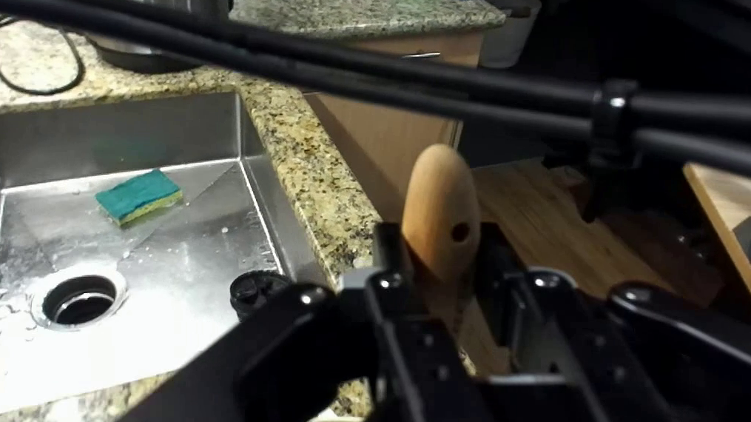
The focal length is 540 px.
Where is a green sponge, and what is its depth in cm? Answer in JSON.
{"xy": [147, 192], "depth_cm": 86.1}
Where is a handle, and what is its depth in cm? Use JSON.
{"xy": [443, 212], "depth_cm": 15.3}
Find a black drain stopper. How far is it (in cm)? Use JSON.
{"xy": [259, 284], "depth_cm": 72.6}
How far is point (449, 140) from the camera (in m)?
1.46
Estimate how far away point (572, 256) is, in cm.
189.4
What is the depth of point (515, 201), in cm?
212.6
